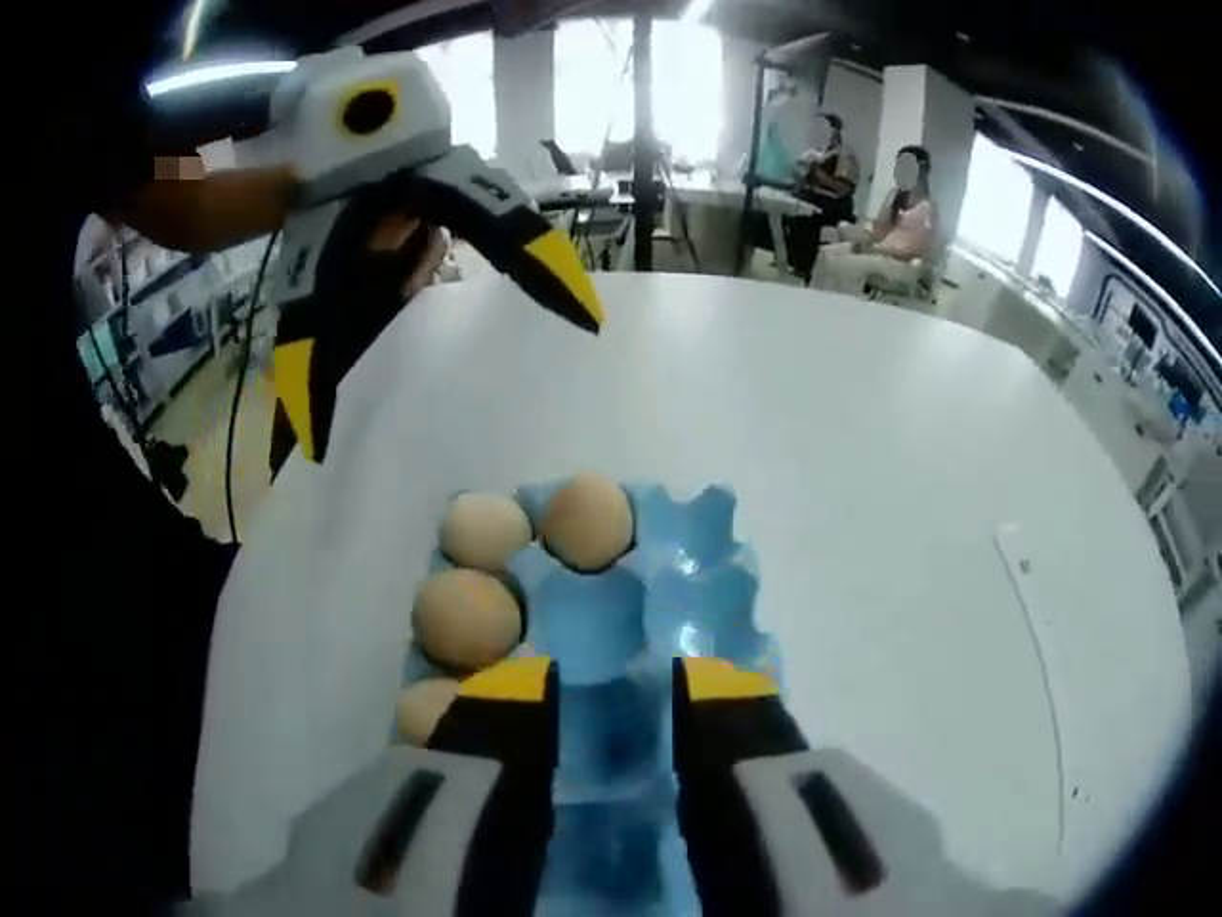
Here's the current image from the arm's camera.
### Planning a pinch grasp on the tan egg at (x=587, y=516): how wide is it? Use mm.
40 mm

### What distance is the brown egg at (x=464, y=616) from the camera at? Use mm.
128 mm

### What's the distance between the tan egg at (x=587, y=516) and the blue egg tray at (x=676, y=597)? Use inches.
2.0 in

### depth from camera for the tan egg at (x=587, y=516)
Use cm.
16.9 cm

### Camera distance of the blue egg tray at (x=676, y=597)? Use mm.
163 mm

